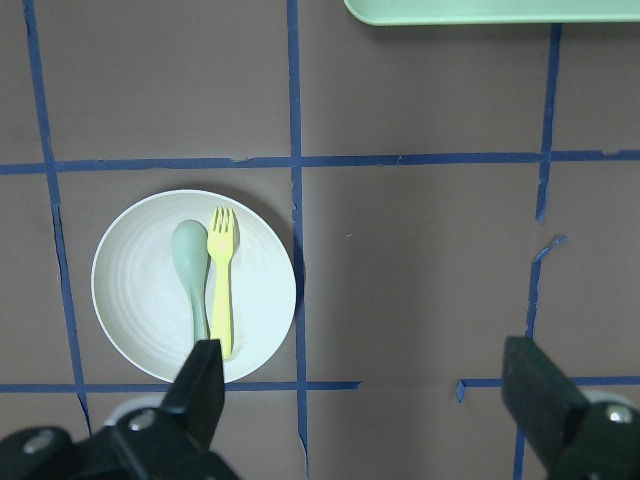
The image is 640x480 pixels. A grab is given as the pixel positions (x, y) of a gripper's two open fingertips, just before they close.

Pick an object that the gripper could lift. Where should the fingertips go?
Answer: [[167, 275], [243, 280]]

